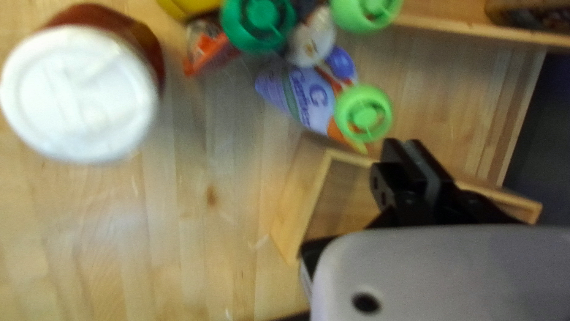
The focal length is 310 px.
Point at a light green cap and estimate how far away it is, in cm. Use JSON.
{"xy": [363, 106], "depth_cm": 16.5}
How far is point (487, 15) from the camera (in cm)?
35.1
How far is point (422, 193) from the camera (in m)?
0.129
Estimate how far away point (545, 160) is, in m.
0.578
